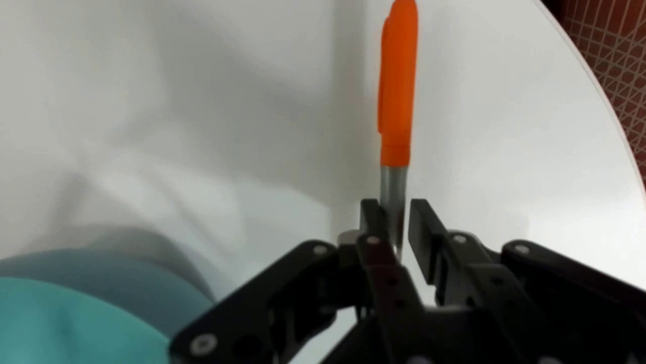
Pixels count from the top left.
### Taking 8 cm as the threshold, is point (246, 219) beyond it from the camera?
Yes.

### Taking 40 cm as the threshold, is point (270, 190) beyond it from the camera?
No.

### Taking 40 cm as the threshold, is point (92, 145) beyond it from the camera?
No.

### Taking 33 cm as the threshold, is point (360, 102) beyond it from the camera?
No.

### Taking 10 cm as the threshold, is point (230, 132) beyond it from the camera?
Yes.

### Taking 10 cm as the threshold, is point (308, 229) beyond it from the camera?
Yes.

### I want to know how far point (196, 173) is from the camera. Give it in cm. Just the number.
19.0

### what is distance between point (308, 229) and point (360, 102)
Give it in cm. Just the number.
7.1

